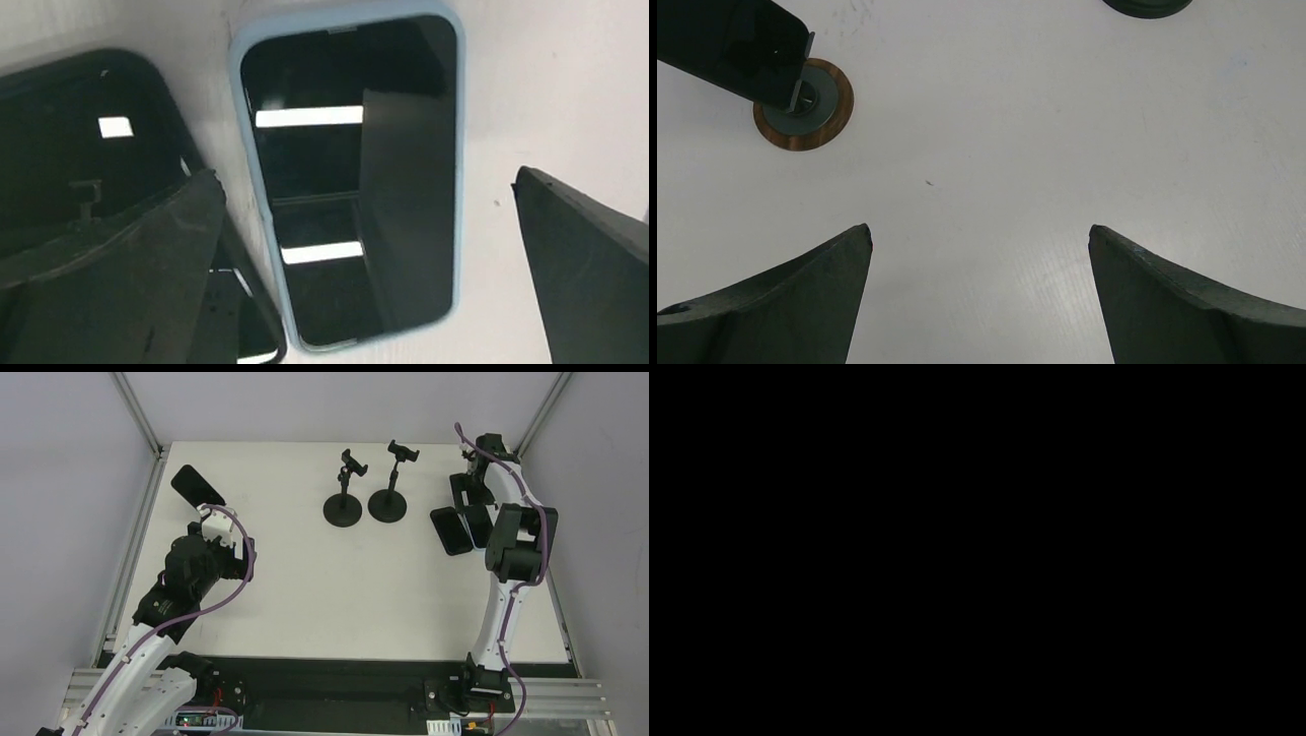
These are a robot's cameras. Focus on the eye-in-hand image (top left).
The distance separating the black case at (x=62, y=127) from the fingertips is 0.091 meters.
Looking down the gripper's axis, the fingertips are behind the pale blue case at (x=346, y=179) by 0.018 meters.
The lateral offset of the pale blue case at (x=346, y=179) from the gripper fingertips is 0.008 meters to the left.
